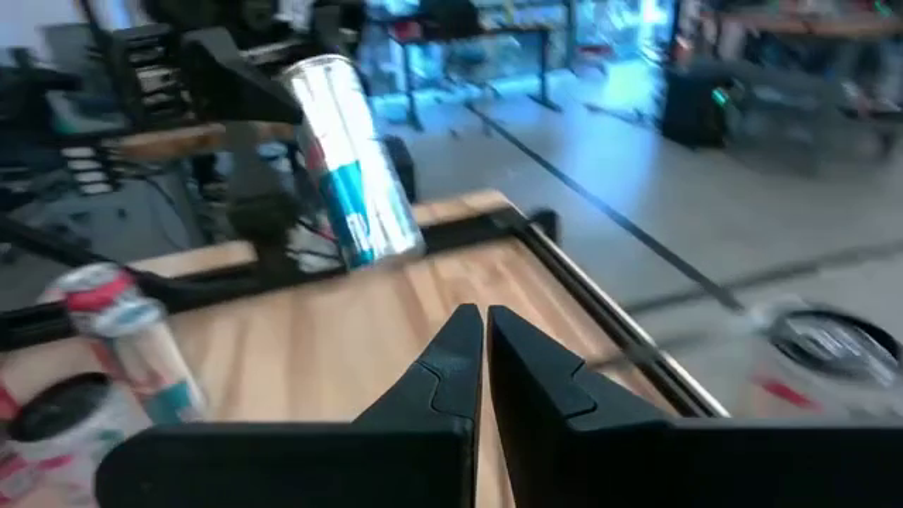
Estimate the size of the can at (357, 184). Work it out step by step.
Actual size ≈ 13.2 cm
Edge pixels: (307, 60), (388, 260)
Apparent size = √((388 − 307)² + (260 − 60)²) = 216 px
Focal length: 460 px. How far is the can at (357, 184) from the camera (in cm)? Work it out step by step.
Distance = focal length × actual size / apparent size = 460 × 13.2 / 216 = 28.1 cm
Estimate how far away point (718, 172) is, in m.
2.842
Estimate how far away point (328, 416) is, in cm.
45.7
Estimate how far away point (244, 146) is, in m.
0.585
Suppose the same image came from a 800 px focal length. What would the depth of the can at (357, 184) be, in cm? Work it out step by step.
Distance = focal length × actual size / apparent size = 800 × 13.2 / 216 = 48.9 cm
